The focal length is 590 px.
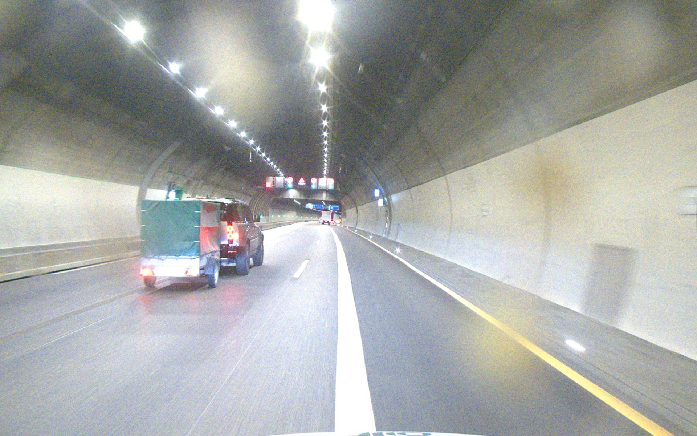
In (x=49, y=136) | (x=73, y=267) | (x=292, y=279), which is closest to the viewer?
(x=292, y=279)

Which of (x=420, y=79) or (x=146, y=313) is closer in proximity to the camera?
(x=146, y=313)

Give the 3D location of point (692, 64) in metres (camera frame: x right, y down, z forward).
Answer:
(3.75, -1.58, 6.51)

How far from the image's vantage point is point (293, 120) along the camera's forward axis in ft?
136

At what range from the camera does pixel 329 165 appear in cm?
6573

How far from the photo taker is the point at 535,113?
1133 cm

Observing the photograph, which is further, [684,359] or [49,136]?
[49,136]

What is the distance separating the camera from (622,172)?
8.68m

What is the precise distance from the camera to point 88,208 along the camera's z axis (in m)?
29.7

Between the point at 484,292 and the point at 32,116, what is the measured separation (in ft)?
59.3

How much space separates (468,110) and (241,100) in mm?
22016

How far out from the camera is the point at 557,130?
1065 centimetres

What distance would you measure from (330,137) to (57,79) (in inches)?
915

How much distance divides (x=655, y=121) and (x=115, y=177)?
99.6 ft

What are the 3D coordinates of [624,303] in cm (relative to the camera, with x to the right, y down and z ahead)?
(385, 121, 834)

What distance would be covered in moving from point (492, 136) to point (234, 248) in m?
6.73

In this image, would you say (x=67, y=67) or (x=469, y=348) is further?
(x=67, y=67)

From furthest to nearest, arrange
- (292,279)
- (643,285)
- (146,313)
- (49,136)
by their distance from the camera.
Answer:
1. (49,136)
2. (292,279)
3. (146,313)
4. (643,285)

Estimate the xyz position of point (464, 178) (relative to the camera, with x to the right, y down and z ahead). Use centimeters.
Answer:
(358, -110, 1902)

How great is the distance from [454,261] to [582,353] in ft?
44.2

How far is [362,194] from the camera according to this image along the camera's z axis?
2607 inches

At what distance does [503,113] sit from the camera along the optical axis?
12969 mm

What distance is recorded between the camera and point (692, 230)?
7.05 metres
